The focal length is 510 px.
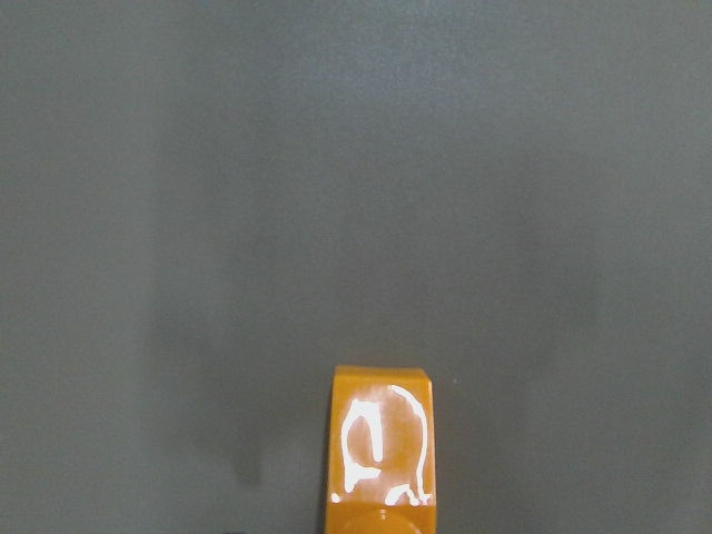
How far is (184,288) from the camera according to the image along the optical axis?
7.14 inches

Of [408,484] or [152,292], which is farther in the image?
[152,292]

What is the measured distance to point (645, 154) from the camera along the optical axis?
0.184 meters

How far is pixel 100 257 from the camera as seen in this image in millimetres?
181

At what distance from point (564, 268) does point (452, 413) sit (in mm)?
65

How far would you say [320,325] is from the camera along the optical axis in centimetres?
18.2

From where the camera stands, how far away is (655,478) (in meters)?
0.182

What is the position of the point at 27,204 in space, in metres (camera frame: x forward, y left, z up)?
(0.182, 0.117, 0.022)

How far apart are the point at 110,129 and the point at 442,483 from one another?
171mm

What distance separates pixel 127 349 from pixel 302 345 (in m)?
0.061

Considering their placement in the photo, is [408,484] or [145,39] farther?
[145,39]

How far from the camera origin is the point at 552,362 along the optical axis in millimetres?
182

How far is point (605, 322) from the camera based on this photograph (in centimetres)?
18.3

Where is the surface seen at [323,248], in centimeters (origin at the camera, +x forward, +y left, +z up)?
(18.2, 1.2, 0.6)

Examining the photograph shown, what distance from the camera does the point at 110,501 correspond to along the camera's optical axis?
180mm

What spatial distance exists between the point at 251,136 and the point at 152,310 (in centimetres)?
7.1

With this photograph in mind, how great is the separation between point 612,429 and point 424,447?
7.6cm

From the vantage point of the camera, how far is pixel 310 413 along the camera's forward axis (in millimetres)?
181

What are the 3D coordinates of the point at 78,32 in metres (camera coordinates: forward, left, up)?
(0.183, 0.100, 0.083)

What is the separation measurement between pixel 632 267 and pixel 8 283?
8.71 inches

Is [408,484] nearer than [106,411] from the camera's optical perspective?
Yes
